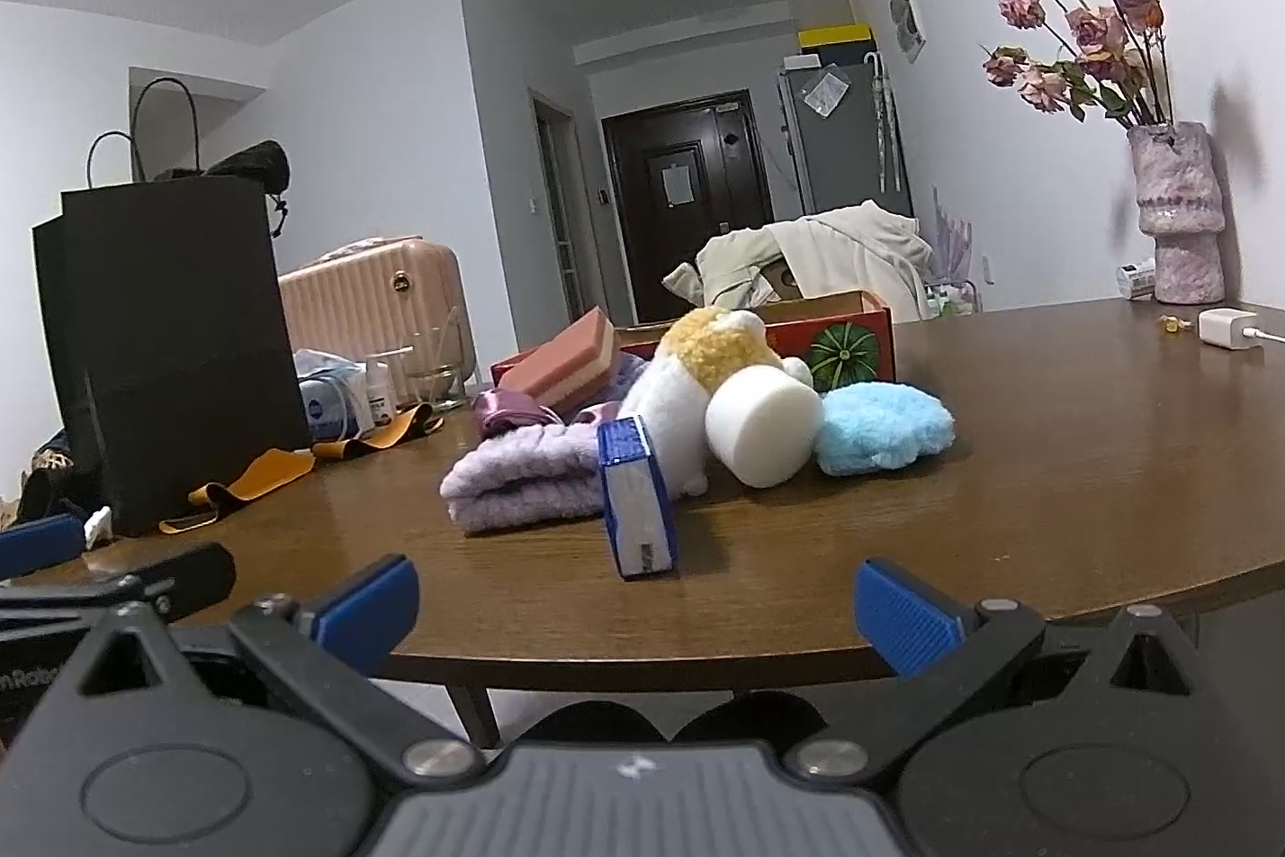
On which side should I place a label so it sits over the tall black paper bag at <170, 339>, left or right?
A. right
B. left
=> B
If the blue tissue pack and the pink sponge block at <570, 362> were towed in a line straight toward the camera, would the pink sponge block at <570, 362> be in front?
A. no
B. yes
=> A
